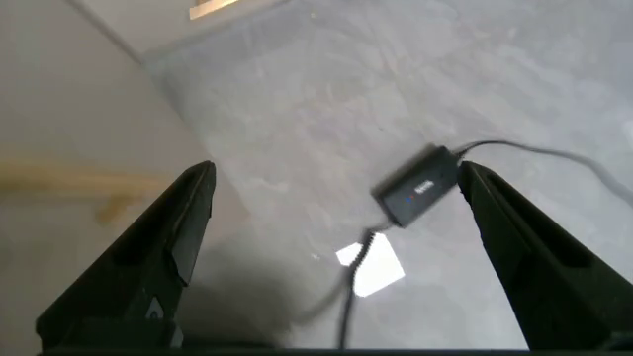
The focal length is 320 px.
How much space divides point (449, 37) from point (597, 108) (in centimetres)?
44.2

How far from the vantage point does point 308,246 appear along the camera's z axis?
77.0cm

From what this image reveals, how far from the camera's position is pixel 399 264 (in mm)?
789

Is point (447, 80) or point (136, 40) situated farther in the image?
point (447, 80)

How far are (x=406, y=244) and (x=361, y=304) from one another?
0.593 feet

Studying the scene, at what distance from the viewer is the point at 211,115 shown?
76.5 centimetres

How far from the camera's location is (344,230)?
2.558 ft

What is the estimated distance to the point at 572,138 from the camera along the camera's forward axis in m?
0.842

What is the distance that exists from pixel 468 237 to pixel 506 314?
0.220 m

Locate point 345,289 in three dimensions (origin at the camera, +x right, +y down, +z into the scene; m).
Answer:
(0.076, 0.270, 0.778)

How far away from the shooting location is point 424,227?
2.602 ft

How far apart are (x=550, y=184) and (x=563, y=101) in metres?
0.223

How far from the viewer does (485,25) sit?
83.8 cm

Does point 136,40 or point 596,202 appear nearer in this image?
point 136,40

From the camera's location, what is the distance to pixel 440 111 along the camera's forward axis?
81.2cm

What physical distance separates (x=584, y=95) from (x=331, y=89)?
67.2 cm

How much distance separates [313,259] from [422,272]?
273mm

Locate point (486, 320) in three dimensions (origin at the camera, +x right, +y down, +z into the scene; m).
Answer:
(0.429, 0.359, 0.803)

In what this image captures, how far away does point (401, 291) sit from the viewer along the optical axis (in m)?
0.789

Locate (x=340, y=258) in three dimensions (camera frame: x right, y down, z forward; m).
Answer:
(0.064, 0.196, 0.778)
